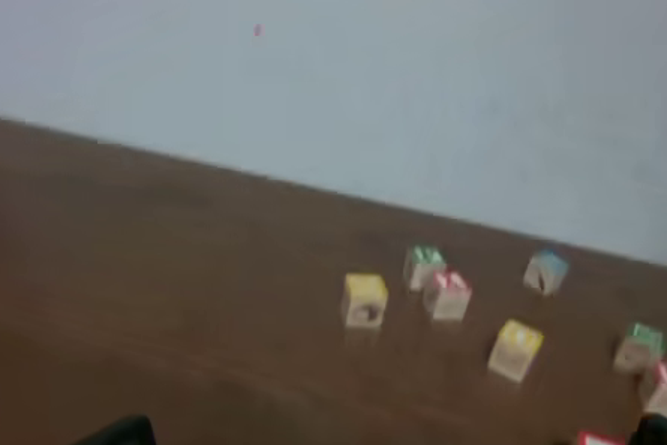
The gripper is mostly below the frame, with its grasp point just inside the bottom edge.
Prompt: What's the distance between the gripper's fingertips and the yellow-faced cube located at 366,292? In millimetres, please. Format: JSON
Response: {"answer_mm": 287}

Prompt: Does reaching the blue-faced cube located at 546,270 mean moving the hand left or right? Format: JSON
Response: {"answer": "right"}

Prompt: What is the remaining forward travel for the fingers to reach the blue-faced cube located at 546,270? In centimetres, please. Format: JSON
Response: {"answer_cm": 37.2}

